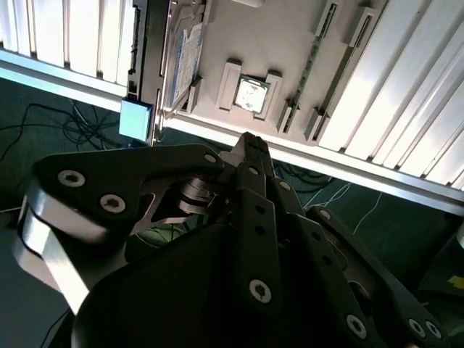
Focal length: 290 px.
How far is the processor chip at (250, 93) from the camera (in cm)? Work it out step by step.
Real span ≈ 3.4 cm
Edges: (246, 109), (255, 80)
Apparent span = sqrt((255 - 246)^2 + (109 - 80)^2) = 30 px
Distance from the camera = focal length * real span / apparent span = 290 * 3.4 / 30 = 32.9 cm
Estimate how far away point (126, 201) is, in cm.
7.6
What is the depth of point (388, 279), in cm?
9.7
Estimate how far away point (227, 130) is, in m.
0.375
